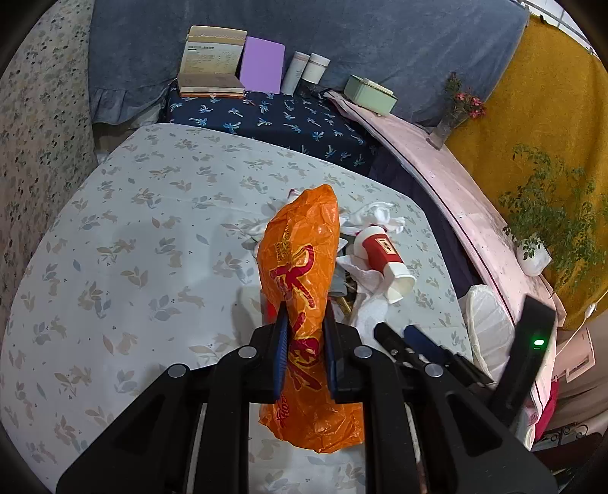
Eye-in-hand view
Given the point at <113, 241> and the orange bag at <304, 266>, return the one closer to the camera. orange bag at <304, 266>
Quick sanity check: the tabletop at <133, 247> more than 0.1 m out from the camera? Yep
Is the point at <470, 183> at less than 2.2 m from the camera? Yep
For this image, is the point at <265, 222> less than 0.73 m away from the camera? Yep
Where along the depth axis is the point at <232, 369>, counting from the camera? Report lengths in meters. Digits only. 0.069
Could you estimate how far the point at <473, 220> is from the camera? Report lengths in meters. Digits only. 0.590
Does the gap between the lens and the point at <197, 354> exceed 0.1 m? Yep
